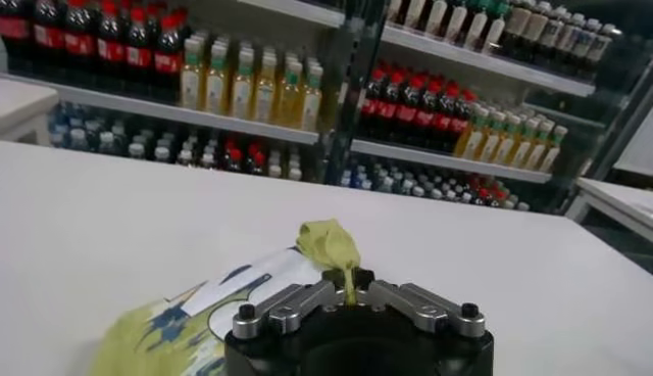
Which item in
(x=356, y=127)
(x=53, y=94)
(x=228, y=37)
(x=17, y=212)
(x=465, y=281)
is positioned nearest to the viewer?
(x=17, y=212)

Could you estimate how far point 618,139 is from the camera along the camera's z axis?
7.182ft

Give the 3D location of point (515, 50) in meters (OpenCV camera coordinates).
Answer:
(0.645, -0.486, 1.139)

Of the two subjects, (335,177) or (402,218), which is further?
(335,177)

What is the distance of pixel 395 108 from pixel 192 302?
3.206 feet

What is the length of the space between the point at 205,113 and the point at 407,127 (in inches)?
26.08

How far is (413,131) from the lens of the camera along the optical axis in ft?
3.878

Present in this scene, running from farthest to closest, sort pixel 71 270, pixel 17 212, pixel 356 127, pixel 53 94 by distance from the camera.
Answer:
pixel 356 127 > pixel 53 94 > pixel 17 212 > pixel 71 270

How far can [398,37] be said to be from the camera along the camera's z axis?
100.2 cm

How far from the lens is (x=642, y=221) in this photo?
1.005m

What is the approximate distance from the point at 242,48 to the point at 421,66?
724 mm

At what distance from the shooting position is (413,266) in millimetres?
476

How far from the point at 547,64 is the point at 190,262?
4.414ft

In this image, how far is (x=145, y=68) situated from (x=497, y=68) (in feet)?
3.583

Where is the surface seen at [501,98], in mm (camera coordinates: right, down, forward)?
(796, -430, 1525)

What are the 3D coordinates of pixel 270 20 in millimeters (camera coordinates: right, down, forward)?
(-201, -617, 1202)

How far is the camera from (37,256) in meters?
0.329

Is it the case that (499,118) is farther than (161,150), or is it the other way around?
(499,118)

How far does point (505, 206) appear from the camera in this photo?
1365 mm

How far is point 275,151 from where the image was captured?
49.26 inches

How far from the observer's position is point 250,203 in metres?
0.508

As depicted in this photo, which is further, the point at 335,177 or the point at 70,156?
the point at 335,177

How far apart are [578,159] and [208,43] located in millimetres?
1394
